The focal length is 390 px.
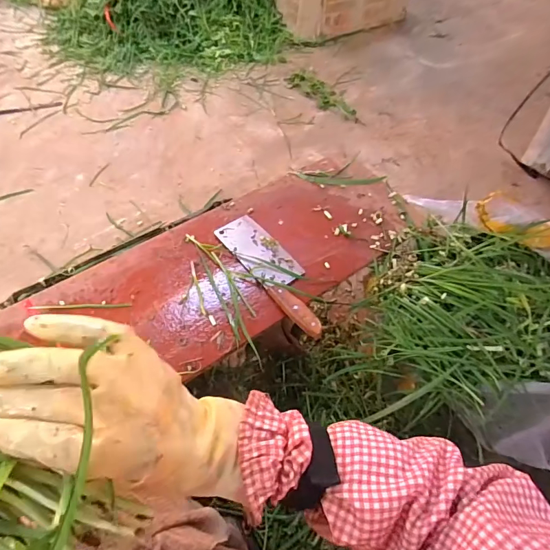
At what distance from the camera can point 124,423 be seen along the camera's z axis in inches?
8.15

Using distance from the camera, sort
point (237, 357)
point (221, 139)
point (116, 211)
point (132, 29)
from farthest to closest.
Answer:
point (132, 29) > point (221, 139) > point (116, 211) > point (237, 357)

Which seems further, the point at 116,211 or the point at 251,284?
the point at 116,211

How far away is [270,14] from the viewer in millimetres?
2088

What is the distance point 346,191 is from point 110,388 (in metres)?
0.70

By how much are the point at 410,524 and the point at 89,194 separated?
1.35 metres

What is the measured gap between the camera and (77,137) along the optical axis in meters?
1.50

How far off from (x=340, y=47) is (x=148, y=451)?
2.32 m

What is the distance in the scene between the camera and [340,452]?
0.29 metres

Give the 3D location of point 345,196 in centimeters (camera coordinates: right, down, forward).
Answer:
(14.9, -16.7, 81.9)

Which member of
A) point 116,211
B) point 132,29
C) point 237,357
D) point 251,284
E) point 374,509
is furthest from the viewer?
point 132,29

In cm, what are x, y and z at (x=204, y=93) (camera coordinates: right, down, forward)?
(-31.3, -80.8, 171.7)

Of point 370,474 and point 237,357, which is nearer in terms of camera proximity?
point 370,474

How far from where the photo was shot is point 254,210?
2.561 ft

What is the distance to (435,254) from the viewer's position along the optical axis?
2.460 feet

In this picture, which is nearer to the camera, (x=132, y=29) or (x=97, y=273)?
(x=97, y=273)

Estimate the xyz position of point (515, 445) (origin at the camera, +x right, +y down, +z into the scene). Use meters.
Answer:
(0.434, 0.307, 0.696)

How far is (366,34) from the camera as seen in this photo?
7.315ft

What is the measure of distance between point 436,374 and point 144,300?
0.50 meters

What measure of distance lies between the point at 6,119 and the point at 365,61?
65.41 inches

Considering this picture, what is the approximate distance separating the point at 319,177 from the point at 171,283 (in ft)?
1.35

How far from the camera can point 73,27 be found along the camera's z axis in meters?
2.01

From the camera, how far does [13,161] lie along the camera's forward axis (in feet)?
4.63
